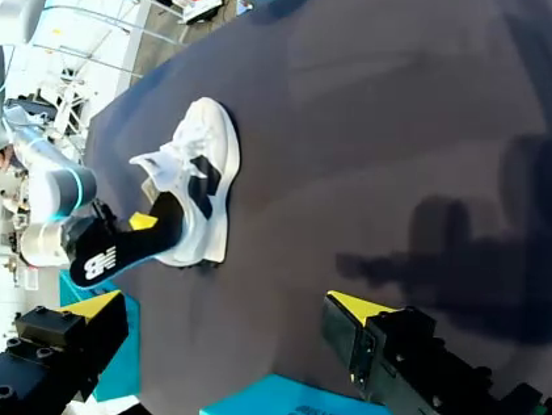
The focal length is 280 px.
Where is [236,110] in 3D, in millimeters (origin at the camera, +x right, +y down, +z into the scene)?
(-65, -168, 460)

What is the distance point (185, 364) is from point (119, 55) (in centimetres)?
333.0

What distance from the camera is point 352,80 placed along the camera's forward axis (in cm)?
34.0

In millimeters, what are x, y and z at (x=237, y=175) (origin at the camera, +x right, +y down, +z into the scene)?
(-61, -52, 446)

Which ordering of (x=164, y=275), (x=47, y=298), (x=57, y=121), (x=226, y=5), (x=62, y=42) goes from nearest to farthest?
(x=164, y=275)
(x=226, y=5)
(x=62, y=42)
(x=57, y=121)
(x=47, y=298)

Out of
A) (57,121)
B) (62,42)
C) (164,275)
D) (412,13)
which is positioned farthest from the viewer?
(57,121)

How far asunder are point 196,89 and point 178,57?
0.522ft

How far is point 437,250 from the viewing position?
27.0cm

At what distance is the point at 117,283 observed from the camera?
2.262 feet

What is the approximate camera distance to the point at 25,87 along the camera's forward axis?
2800mm

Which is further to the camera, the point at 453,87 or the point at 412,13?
the point at 412,13

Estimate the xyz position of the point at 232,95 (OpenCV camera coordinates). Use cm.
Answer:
(-7.4, -20.4, 47.1)

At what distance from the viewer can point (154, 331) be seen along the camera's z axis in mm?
559

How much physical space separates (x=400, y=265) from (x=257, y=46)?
0.42 meters

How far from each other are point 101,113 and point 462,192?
118.9 cm

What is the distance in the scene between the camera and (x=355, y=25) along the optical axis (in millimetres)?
335

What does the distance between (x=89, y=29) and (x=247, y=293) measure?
13.628ft

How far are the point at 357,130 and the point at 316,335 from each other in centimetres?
26.9

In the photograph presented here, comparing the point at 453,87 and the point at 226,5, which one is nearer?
the point at 453,87

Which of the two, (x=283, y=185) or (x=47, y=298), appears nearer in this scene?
(x=283, y=185)

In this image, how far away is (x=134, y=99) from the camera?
28.70 inches

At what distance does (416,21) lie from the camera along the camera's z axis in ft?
0.92

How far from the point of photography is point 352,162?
338mm
